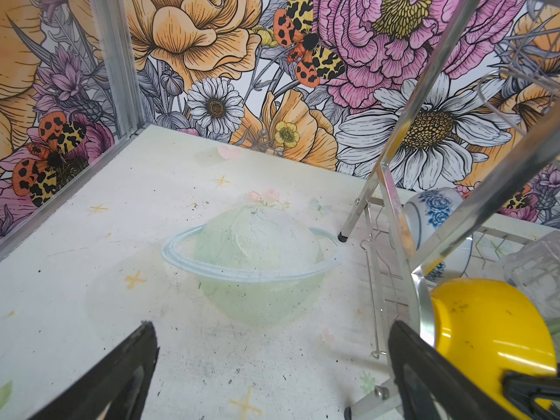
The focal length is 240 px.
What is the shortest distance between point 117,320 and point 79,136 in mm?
347

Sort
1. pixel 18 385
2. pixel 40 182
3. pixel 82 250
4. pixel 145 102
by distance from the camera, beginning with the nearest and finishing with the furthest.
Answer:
1. pixel 18 385
2. pixel 82 250
3. pixel 40 182
4. pixel 145 102

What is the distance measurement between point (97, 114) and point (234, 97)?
0.893 feet

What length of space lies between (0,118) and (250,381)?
17.14 inches

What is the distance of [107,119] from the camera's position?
0.481 meters

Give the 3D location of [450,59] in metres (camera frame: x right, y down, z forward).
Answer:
(0.301, -0.249, 0.416)

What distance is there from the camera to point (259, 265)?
1.126 feet

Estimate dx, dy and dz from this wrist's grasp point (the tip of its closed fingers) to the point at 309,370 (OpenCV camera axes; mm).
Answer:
(36, 120, 175)

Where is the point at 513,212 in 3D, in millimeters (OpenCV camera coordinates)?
(591, 6, 615)

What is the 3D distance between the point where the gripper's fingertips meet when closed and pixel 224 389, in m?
0.197

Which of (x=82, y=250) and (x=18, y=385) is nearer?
(x=18, y=385)

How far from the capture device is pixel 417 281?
0.635 feet

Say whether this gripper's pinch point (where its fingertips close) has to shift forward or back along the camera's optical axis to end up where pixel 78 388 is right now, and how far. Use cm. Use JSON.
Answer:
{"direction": "back", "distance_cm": 3.3}

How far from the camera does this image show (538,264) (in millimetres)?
292

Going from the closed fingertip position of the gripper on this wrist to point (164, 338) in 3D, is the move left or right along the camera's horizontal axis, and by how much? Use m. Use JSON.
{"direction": "left", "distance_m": 0.123}

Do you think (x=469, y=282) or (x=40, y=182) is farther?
(x=40, y=182)

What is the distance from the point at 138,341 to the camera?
8.1 cm

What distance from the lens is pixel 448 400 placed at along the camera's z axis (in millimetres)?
69

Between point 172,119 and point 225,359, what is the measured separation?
1.627ft

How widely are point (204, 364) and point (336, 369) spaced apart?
0.147m

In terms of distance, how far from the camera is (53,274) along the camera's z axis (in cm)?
27.5

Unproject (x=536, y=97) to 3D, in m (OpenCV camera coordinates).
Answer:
(0.471, -0.194, 0.441)

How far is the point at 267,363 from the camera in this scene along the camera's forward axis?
0.265m

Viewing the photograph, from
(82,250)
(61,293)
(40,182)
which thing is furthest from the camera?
(40,182)

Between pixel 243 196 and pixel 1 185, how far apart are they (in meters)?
0.336

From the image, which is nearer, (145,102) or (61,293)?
(61,293)

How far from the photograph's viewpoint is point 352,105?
1.583 ft
